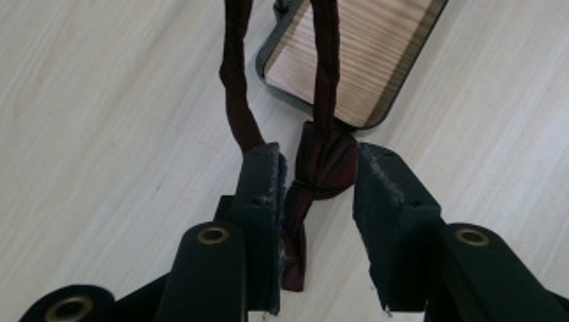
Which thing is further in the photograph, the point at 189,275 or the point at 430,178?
the point at 430,178

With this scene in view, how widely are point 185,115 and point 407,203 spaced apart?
0.815 feet

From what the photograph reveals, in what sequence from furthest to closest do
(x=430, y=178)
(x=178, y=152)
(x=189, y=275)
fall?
(x=178, y=152) → (x=430, y=178) → (x=189, y=275)

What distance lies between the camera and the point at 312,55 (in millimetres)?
283

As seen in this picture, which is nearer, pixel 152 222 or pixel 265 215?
pixel 265 215

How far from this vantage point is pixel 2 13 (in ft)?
1.09

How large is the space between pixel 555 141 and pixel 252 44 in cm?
23.2

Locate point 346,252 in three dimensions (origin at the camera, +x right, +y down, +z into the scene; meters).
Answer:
(0.043, 0.064, 0.271)

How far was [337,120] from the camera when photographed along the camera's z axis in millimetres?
266

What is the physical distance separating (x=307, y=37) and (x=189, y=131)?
0.377 ft

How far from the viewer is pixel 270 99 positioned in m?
0.29

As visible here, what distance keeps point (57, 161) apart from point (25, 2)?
0.488ft

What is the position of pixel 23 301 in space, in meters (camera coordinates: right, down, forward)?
(-0.200, 0.108, 0.294)

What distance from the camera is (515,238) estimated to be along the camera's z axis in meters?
0.26

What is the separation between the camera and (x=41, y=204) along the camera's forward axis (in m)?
0.30

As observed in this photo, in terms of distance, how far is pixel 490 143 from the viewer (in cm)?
27.0

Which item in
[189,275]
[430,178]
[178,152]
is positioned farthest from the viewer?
[178,152]

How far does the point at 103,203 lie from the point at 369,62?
9.00 inches

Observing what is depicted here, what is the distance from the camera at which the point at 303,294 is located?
27.0 cm

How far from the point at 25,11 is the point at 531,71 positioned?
41.4 cm

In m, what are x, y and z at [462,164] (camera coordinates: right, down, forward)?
(0.126, 0.002, 0.270)

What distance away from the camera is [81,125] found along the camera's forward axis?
0.31 m

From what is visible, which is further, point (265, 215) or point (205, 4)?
point (205, 4)
